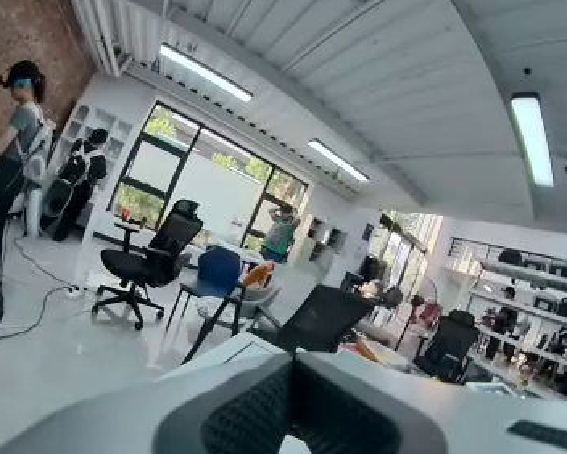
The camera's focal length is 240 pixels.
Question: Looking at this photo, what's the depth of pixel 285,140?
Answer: Close to 4.43 m.

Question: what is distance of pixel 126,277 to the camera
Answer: It's 1.60 m away.

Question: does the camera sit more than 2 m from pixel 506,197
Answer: Yep.

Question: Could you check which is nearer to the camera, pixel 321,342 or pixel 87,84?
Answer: Should be pixel 321,342.

